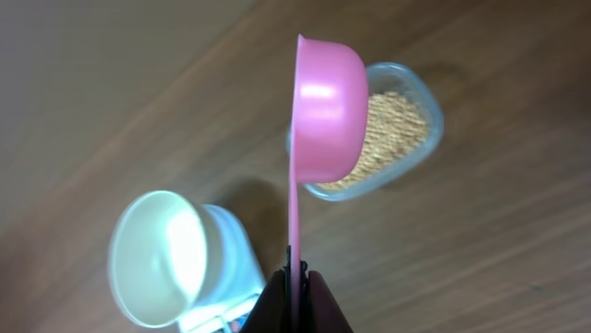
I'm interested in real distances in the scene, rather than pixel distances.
how far away is the point at [177, 50] from the point at [79, 159]
Looks like 342 millimeters.

From this vantage point, how far off is the point at [177, 50]?
About 569 millimeters.

What's the range from the camera to the point at [51, 224]?
720 millimeters.

Camera-to-point at [70, 191] range?
The camera is 709 millimeters from the point at [70, 191].

In this picture, how far from the camera is the point at [79, 159]?
I'd estimate 693 millimeters.

Compute the norm of the vector from the point at [210, 305] to the point at [405, 309].
About 258 millimeters apart.

